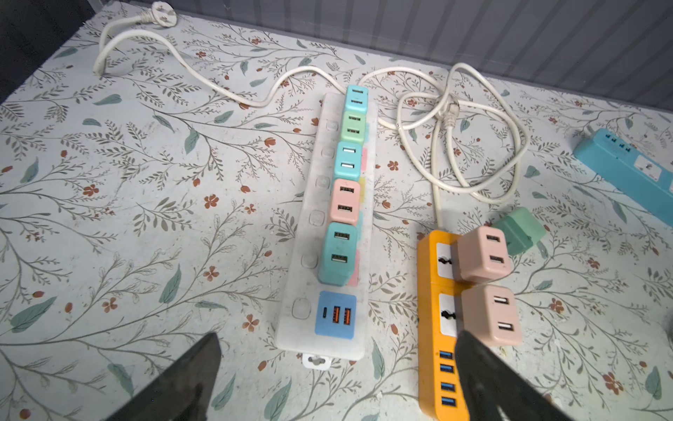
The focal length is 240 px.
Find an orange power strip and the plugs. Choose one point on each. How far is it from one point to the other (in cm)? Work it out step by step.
Orange power strip: pixel (428, 379), depth ~ 20.5 cm
Plugs: pixel (344, 202), depth ~ 20.8 cm
Offset in the image plane ~ 16.2 cm
Depth offset = 20.8 - 20.5 = 0.3 cm
Distance = sqrt(offset in the image plane**2 + depth offset**2) = sqrt(16.2**2 + 0.3**2) = 16.2 cm
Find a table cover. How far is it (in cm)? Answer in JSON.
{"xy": [145, 204], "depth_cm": 26.2}
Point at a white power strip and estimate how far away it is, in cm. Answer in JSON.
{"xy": [302, 284], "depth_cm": 21.6}
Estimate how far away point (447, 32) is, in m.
0.439
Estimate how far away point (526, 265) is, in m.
0.288
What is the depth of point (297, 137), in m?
0.331
